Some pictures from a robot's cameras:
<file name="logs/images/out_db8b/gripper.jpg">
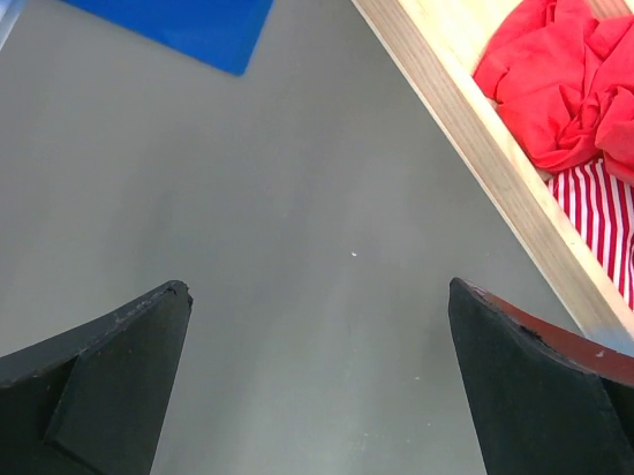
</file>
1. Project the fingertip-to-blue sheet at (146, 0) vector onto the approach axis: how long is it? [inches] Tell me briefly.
Approximately 11.9in.
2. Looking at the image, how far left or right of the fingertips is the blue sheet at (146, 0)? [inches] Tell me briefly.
Should be 5.6in to the left.
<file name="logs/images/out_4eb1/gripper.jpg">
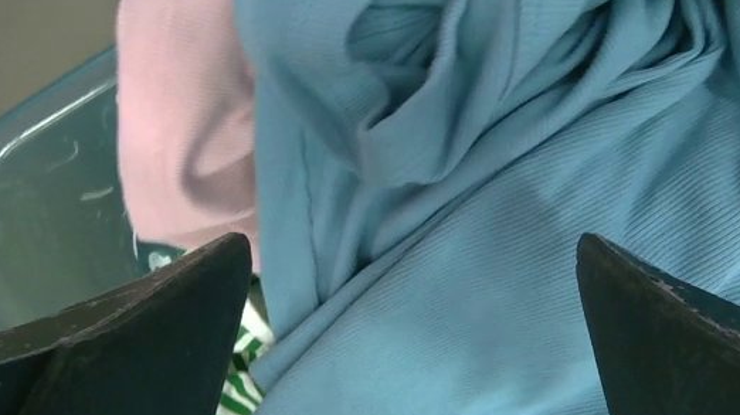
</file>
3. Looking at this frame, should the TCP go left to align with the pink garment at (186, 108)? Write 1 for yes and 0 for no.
1
